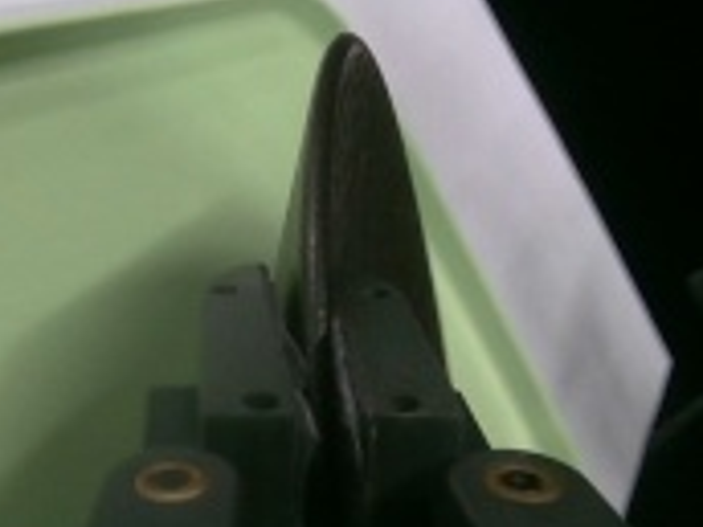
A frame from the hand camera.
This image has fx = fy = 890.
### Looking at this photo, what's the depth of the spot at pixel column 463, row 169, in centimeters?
41.1 cm

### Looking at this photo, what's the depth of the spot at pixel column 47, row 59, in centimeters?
20.1 cm

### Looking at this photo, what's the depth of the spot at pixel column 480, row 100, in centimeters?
46.3 cm

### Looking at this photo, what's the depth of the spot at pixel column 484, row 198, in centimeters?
41.8 cm

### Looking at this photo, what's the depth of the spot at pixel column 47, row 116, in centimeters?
19.6 cm

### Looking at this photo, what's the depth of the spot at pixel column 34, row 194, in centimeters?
18.6 cm

